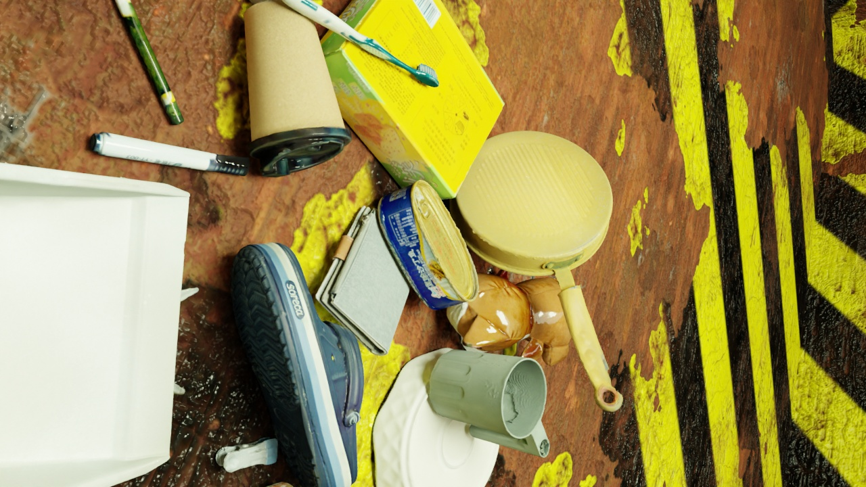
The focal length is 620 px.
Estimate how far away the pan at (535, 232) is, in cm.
73.2
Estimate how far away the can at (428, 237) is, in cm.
68.2
